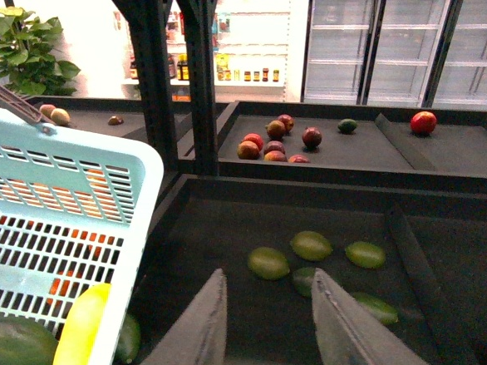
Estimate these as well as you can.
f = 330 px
What's the sideways correction so the jaws line up with the basket seen at [127, 179]?
(a) 132 millimeters left
(b) 132 millimeters right
-> (a)
What's the sideways correction so the jaws line up with the mango seen at [81, 332]?
(a) 185 millimeters right
(b) 185 millimeters left
-> (b)
how far ahead of the gripper tips is the mango seen at [81, 332] along its axis
(a) 375 millimeters
(b) 82 millimeters
(c) 176 millimeters
-> (c)
From the camera's perspective on the wrist, up or down to point at the mango seen at [81, 332]?
(a) up
(b) down
-> (b)
how far ahead along the gripper direction is the basket seen at [127, 179]
(a) 267 millimeters
(b) 493 millimeters
-> (a)
